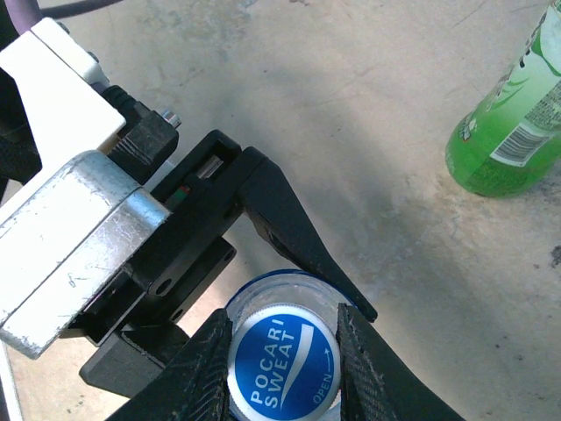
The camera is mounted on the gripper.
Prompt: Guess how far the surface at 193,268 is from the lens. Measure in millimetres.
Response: 171 mm.

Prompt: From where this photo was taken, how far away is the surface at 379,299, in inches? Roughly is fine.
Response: 10 in.

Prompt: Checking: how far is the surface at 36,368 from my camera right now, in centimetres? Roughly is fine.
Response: 25 cm.

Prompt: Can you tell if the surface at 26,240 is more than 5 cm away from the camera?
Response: Yes.

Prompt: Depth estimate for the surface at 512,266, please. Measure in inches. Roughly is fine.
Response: 10 in.

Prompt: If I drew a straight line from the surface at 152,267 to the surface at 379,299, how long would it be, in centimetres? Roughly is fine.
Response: 17 cm.

